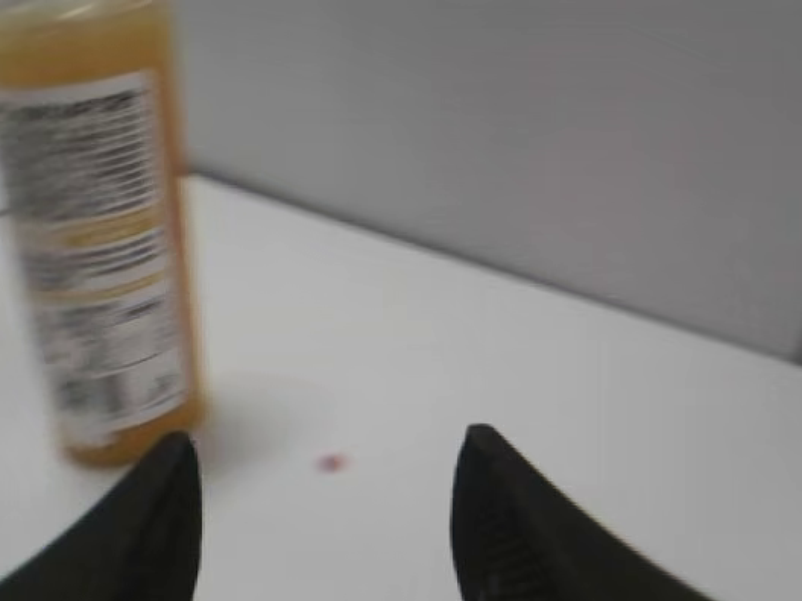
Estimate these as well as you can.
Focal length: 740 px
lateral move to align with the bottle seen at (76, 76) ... 5.9 cm to the left
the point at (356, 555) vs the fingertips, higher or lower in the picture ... lower
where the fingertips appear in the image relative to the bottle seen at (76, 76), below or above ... below
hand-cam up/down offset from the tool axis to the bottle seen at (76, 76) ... 5.5 cm up
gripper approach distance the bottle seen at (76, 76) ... 9.4 cm
